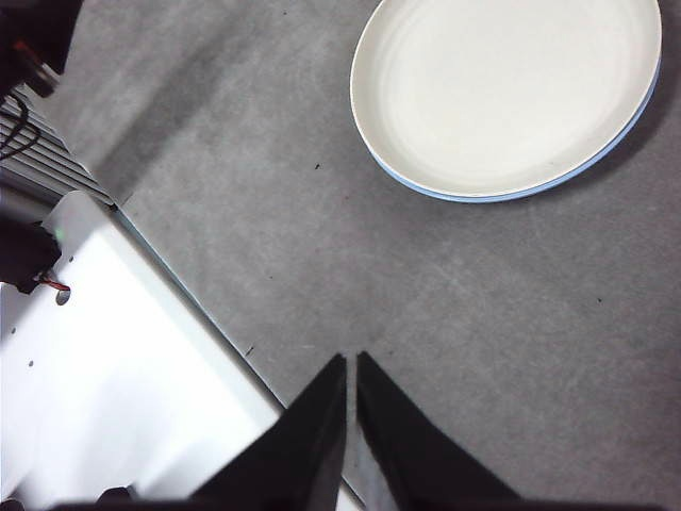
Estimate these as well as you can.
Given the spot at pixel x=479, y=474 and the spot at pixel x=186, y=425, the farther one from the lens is the spot at pixel x=186, y=425.
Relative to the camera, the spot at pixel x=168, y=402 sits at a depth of 0.38 metres.
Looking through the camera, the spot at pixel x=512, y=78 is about 0.34 metres away.
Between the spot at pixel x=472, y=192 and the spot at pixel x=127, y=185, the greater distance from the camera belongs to the spot at pixel x=127, y=185.
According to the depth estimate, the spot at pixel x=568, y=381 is 0.28 metres from the camera.
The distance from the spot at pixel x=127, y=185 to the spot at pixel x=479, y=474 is 0.48 metres.
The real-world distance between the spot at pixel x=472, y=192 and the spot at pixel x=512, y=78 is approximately 0.10 metres.
